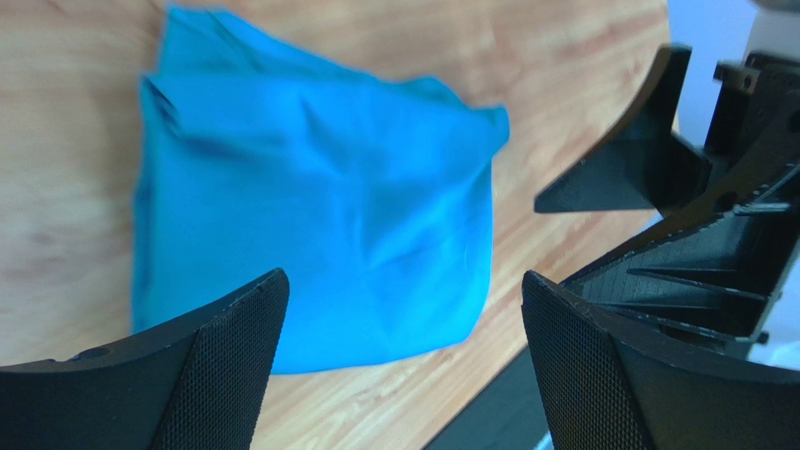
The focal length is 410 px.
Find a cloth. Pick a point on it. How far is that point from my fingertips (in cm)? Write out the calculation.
Where the fingertips would meet: at (403, 280), depth: about 14.9 cm
Cloth: at (315, 175), depth: about 25.3 cm
Ahead = object depth - fingertip depth = 25.3 - 14.9 = 10.4 cm
Right of the fingertips: about -5.6 cm
Down from the fingertips: about -5.2 cm
Straight-line distance = sqrt(ahead^2 + right^2 + down^2) = sqrt(10.4^2 + (-5.6)^2 + (-5.2)^2) = 12.9 cm
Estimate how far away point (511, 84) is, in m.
0.370
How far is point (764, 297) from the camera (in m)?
0.162
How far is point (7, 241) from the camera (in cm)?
18.4
